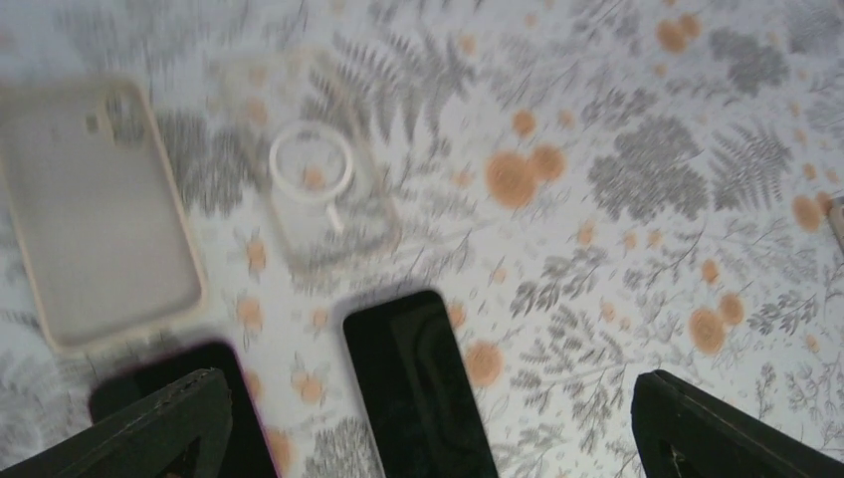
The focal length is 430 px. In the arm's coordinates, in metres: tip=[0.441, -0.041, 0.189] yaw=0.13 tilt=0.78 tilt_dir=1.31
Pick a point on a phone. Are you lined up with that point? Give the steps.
Phone: pixel (426, 425)
Spot straight below the gripper: (328, 371)
Error right in the picture ≈ 0.061 m
Error up in the picture ≈ -0.034 m
Picture right, in the arm's axes = (cos(yaw), sin(yaw)) = (cos(0.13), sin(0.13)) = (0.992, 0.130)
Picture up, in the arm's axes = (-sin(yaw), cos(yaw)) = (-0.130, 0.992)
Move = error right * picture right + error up * picture up = 0.061 * (0.992, 0.130) + (-0.034) * (-0.130, 0.992) = (0.065, -0.026) m
Goal = tip + move = (0.441, -0.041) + (0.065, -0.026) = (0.506, -0.067) m
Length of the move = sqrt(0.065^2 + (-0.026)^2) = 0.070 m
Lined up (within 0.02 m)? 0.070 >= 0.02, so no
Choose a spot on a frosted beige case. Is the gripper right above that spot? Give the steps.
Frosted beige case: pixel (95, 204)
Spot straight below the gripper: (328, 371)
Error right in the picture ≈ -0.135 m
Error up in the picture ≈ 0.091 m
Picture right, in the arm's axes = (cos(yaw), sin(yaw)) = (cos(0.13), sin(0.13)) = (0.992, 0.130)
Picture up, in the arm's axes = (-sin(yaw), cos(yaw)) = (-0.130, 0.992)
Move = error right * picture right + error up * picture up = -0.135 * (0.992, 0.130) + 0.091 * (-0.130, 0.992) = (-0.146, 0.073) m
Goal = tip + move = (0.441, -0.041) + (-0.146, 0.073) = (0.295, 0.032) m
Length of the move = sqrt((-0.146)^2 + 0.073^2) = 0.163 m
Lined up (within 0.02 m)? 0.163 >= 0.02, so no
